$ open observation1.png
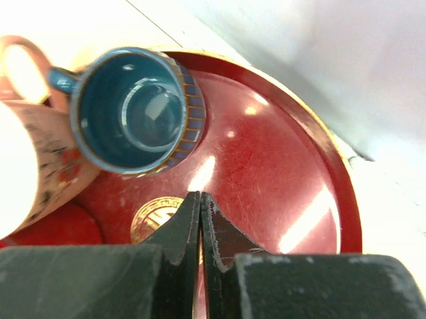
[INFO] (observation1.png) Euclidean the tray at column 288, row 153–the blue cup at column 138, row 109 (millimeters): 122
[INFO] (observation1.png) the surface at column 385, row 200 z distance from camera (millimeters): 258
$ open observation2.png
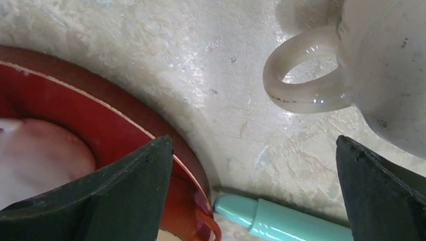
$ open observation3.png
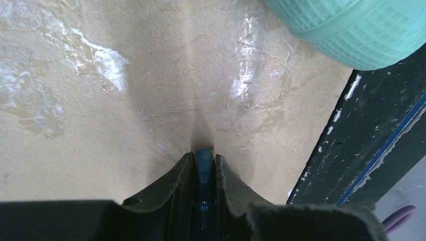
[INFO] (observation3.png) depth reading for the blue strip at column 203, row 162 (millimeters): 145
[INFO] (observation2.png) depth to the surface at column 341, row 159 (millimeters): 138
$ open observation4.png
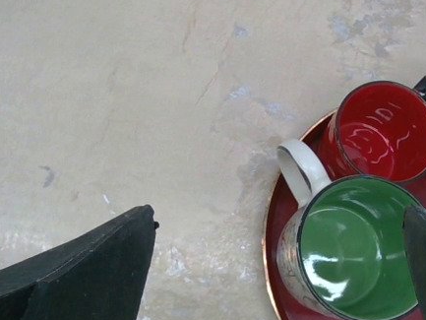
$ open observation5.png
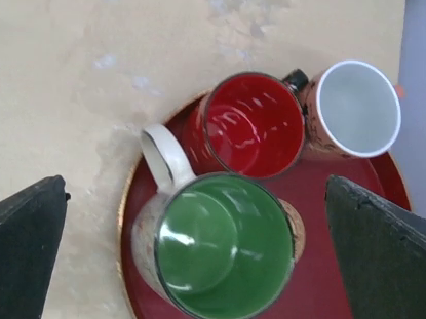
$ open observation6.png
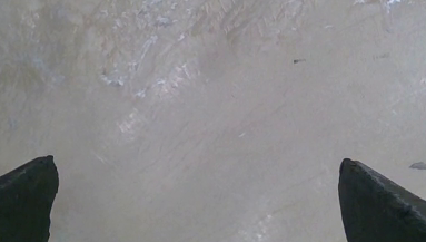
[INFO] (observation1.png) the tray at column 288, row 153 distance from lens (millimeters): 229
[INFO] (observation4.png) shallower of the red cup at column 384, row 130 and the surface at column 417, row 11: red cup at column 384, row 130
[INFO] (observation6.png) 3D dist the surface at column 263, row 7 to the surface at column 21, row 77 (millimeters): 196
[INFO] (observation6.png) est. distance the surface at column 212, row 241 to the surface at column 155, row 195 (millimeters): 60
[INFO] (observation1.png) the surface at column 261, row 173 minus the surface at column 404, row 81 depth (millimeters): 108
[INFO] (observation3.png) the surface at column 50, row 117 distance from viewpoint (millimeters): 121
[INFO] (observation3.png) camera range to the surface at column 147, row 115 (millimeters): 131
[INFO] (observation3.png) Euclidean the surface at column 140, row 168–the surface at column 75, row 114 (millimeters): 60
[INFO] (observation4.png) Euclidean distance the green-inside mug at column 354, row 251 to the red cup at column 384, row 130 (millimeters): 119
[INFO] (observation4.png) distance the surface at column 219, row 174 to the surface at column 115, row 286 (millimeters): 293
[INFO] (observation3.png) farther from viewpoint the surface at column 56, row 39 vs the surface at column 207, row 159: surface at column 207, row 159
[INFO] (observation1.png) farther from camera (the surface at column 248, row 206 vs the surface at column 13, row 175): surface at column 248, row 206
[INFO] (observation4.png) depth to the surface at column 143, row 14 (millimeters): 454
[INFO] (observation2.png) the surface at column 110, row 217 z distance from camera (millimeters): 91
